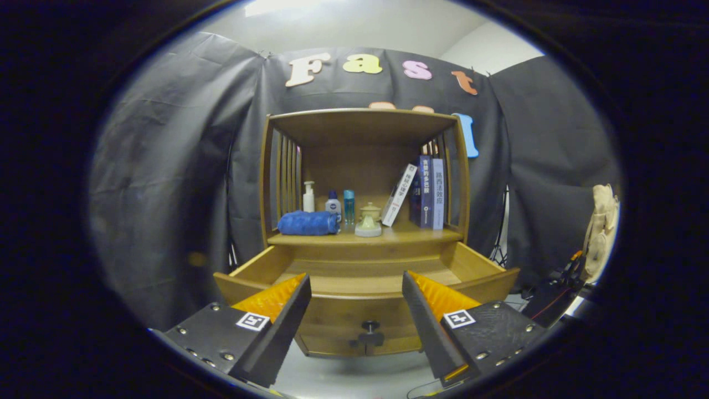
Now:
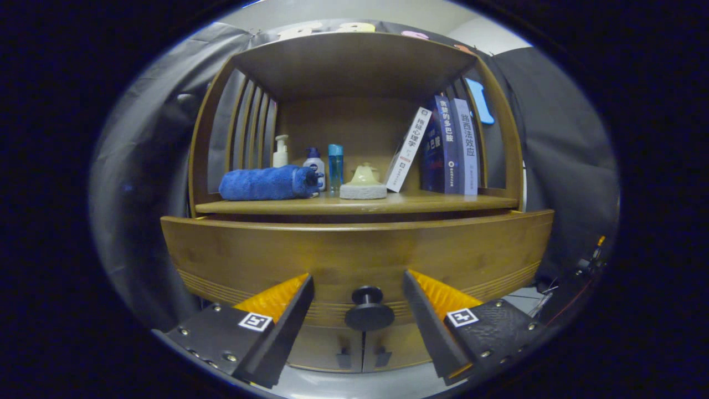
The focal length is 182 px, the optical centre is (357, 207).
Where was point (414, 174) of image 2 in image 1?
[405, 208]
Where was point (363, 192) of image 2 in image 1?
[368, 233]
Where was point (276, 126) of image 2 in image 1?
[302, 168]
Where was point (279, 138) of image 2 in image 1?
[307, 183]
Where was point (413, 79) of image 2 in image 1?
[406, 136]
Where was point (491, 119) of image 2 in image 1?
[475, 153]
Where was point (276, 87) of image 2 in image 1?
[301, 138]
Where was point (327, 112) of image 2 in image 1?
[341, 159]
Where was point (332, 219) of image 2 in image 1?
[352, 249]
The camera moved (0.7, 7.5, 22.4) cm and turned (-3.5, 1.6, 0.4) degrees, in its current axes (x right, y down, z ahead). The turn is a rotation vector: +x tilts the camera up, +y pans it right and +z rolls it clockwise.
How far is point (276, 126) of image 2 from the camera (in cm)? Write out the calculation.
Match in image 1: (302, 168)
Lens distortion: too large to triangulate
Depth: about 49.5 cm
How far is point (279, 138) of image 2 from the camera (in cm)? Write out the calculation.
Match in image 1: (307, 183)
Lens distortion: too large to triangulate
Depth: about 43.3 cm
